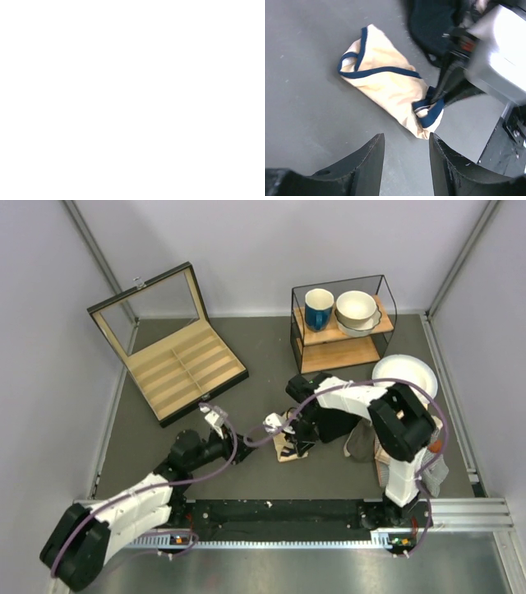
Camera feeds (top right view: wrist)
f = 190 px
<question>The black garment at <430, 28>: nearer than 65 cm to the end effector's fingertips? Return JSON.</question>
<answer>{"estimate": true}</answer>
